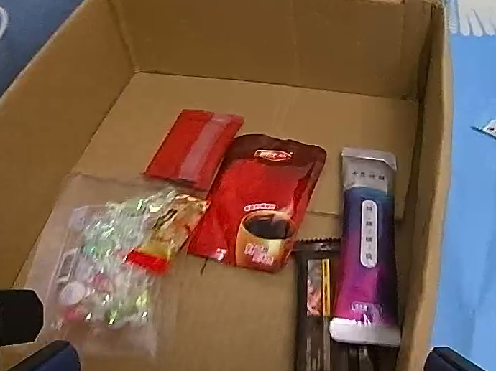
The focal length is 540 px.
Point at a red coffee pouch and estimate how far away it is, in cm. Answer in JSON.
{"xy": [257, 201], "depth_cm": 37.5}
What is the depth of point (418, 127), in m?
0.411
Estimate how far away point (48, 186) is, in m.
0.396
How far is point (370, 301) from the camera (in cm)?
29.9
